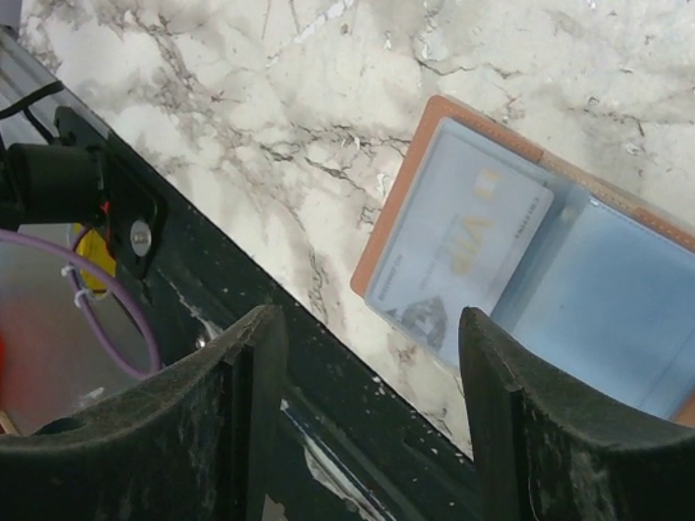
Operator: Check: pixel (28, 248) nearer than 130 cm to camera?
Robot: Yes.
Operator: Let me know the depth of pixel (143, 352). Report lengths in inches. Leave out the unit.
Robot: 17.9
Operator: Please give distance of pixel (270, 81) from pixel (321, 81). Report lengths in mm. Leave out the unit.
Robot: 43
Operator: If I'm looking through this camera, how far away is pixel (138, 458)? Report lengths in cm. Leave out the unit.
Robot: 6.6
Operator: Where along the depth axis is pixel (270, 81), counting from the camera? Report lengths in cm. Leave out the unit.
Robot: 32.3
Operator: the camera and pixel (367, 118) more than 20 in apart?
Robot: No.
